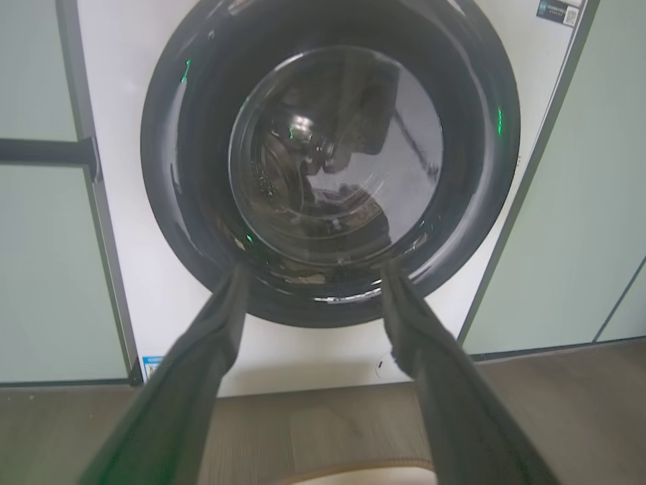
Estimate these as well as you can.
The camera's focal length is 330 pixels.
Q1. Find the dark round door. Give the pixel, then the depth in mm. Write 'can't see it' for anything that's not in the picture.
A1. (328, 162), 458mm

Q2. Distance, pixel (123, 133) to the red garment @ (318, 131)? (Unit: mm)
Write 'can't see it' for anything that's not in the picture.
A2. can't see it

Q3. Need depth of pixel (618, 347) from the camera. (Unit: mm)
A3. 922mm.

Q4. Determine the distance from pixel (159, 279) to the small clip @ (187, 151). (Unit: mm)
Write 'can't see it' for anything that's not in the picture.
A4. can't see it

